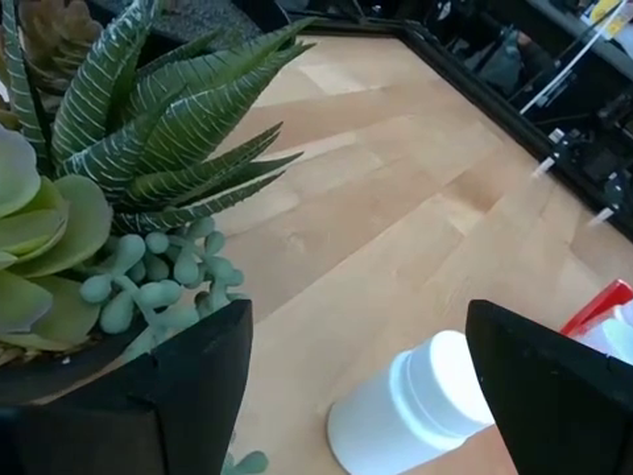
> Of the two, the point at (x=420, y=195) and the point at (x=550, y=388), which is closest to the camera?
the point at (x=550, y=388)
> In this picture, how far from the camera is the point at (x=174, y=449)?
around 0.063 meters
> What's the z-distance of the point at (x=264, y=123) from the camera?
around 0.343 meters
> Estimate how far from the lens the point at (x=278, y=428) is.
around 0.185 meters
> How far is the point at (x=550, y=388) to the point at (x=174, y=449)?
around 0.060 meters
